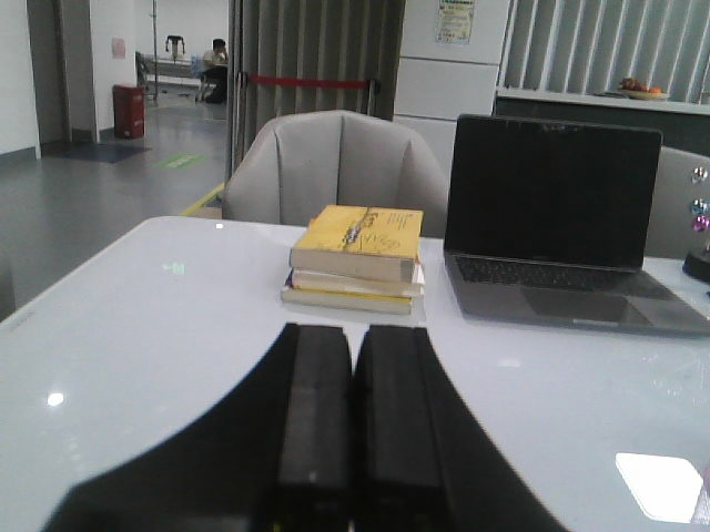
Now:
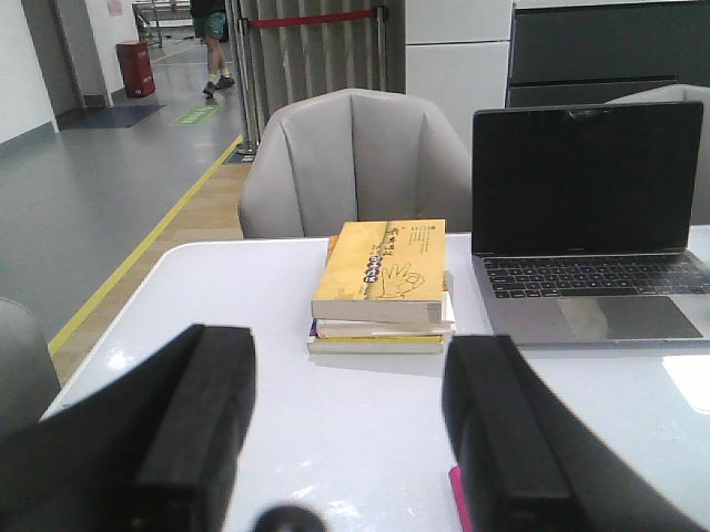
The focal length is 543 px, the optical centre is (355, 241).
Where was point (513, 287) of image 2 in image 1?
[480, 276]
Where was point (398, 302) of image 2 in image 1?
[374, 257]
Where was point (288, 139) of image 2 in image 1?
[279, 143]
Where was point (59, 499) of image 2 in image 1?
on the gripper
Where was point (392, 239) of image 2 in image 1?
[371, 218]
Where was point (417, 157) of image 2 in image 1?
[399, 178]
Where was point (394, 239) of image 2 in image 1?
[373, 219]
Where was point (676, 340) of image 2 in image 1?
[628, 326]
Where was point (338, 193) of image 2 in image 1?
[320, 204]
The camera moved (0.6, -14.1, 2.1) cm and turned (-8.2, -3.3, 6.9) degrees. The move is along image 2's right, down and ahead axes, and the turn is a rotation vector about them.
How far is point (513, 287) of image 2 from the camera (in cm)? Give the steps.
Match in image 1: (480, 276)
Lens distortion: small
Without the rotation = (480, 276) rotated by (8.2, 3.3, -6.9) degrees = (512, 181)
Parallax in y = 181 - 287 = -106 px
Pixels from centre = 181 - 241 = -60 px
Depth = (focal length * move down - pixels from centre * move ahead) / parallax = (543 * (-14.1) - (-60) * 2.1) / (-106) = (-7656.3 - (-126)) / (-106) = -7530.3 / (-106) = 71.0 cm
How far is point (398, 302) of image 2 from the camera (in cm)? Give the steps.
Match in image 1: (374, 257)
Lens distortion: small
Without the rotation = (374, 257) rotated by (8.2, 3.3, -6.9) degrees = (403, 175)
Parallax in y = 175 - 302 = -127 px
Pixels from centre = 175 - 241 = -66 px
Depth = (focal length * move down - pixels from centre * move ahead) / parallax = (543 * (-14.1) - (-66) * 2.1) / (-127) = (-7656.3 - (-138.6)) / (-127) = -7517.7 / (-127) = 59.2 cm
